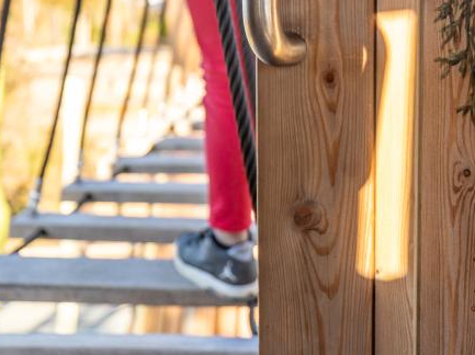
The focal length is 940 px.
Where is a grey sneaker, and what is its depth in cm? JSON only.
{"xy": [217, 264], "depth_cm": 175.8}
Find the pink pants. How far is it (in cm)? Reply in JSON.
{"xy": [214, 59], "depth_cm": 173.7}
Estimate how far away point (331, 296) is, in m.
1.252
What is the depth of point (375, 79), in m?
1.235
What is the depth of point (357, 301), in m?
1.254
